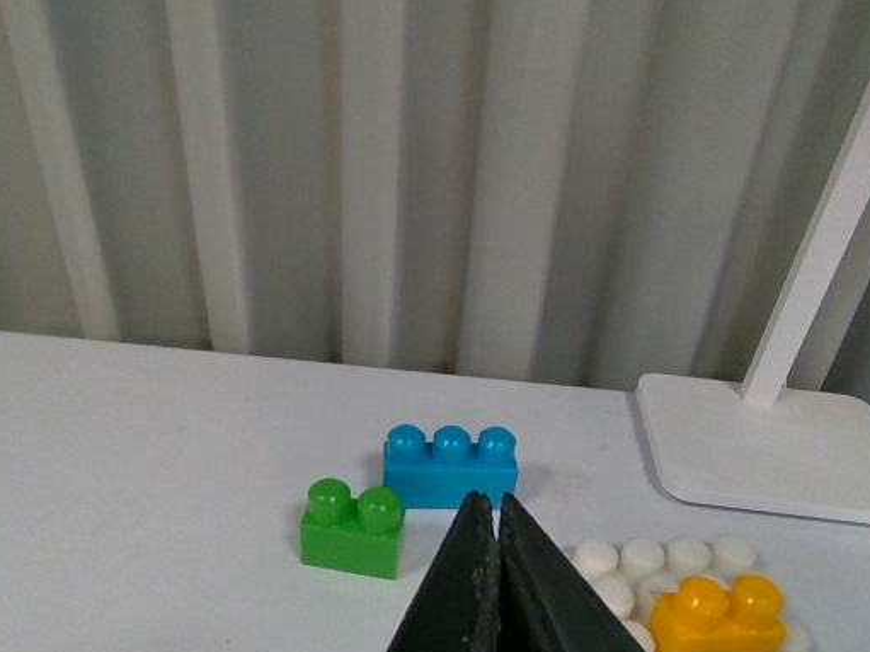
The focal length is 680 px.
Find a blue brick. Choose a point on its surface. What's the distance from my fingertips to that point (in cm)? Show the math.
Where the fingertips would meet: at (486, 511), depth ≈ 10.2 cm
Blue brick: at (431, 475), depth ≈ 48.2 cm
Forward = object depth - fingertip depth = 48.2 - 10.2 = 38.0 cm
Right of the fingertips ≈ 0.0 cm
Down from the fingertips ≈ 4.4 cm
Total distance = sqrt(forward^2 + right^2 + down^2) = sqrt(38.0^2 + 0.0^2 + 4.4^2) = 38.3 cm
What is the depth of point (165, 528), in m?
0.48
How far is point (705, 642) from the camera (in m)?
0.37
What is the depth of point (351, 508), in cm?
43.7
